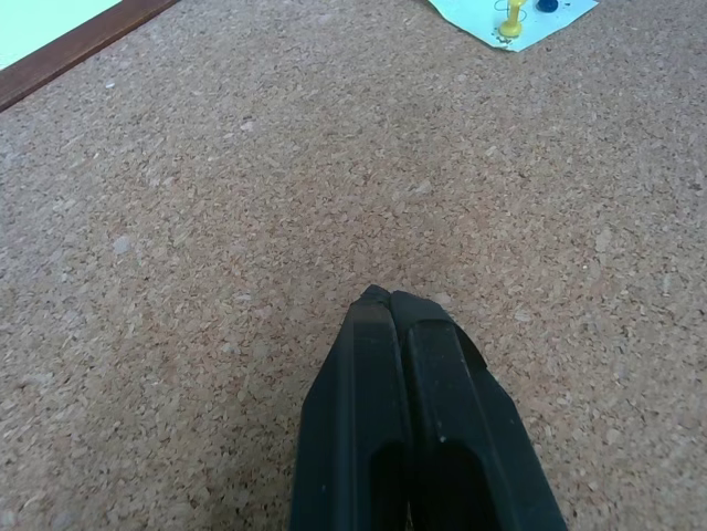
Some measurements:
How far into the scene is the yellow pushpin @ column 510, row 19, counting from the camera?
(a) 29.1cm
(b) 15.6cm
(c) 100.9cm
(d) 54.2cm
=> (b)
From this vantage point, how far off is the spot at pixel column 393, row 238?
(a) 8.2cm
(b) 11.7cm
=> (b)
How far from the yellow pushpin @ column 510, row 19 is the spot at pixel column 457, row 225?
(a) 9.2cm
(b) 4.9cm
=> (a)
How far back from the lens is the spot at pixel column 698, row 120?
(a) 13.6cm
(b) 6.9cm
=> (a)
